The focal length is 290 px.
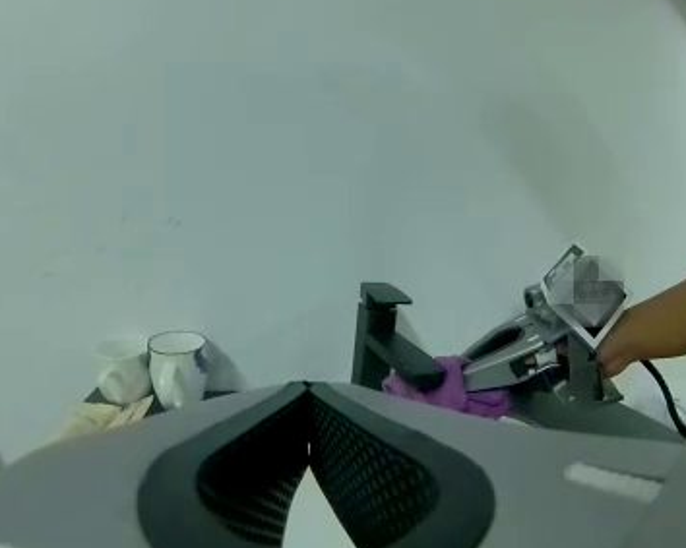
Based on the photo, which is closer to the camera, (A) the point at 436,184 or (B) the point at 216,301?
(B) the point at 216,301

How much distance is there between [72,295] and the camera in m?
0.328

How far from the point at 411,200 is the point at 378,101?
0.163 m

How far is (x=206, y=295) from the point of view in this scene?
1.263 feet

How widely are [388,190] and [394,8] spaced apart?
12.84 inches

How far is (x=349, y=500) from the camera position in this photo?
3.31 inches

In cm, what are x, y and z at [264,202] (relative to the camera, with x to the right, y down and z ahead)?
(-10.8, -10.0, 38.7)

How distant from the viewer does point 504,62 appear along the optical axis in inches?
17.91

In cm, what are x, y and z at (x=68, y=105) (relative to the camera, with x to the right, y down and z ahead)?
(-40.2, -24.4, 27.9)

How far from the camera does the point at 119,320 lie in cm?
35.5

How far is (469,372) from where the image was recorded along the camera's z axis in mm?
295

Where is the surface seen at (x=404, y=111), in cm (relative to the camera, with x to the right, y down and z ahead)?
(10.1, -25.5, 41.9)

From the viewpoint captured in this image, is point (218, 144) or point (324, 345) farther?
point (324, 345)

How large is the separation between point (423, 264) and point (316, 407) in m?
0.400

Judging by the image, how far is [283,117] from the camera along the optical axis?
37.3 centimetres

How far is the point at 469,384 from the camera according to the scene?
295 mm

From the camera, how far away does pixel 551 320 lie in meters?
0.265

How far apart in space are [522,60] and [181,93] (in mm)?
642

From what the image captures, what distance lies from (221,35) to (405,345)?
19.83 inches

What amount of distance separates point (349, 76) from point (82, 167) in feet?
1.389
